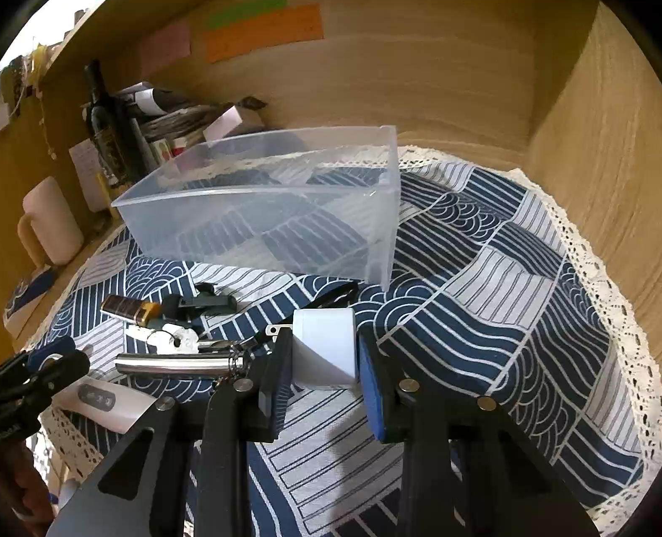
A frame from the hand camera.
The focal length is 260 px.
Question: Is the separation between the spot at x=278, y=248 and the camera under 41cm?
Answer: Yep.

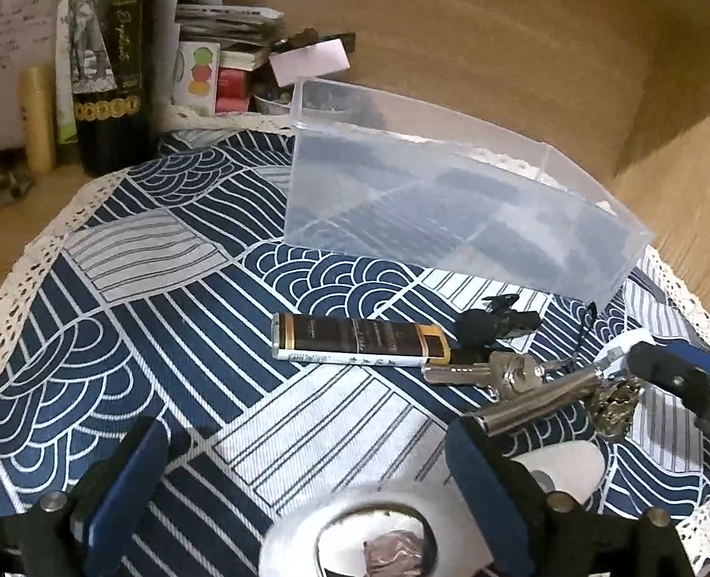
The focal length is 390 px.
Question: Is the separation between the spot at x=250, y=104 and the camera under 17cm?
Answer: Nope.

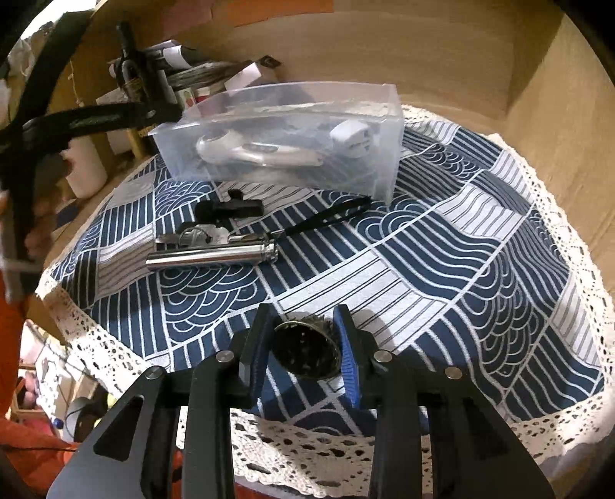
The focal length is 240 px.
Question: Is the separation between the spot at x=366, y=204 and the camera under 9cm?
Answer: Nope.

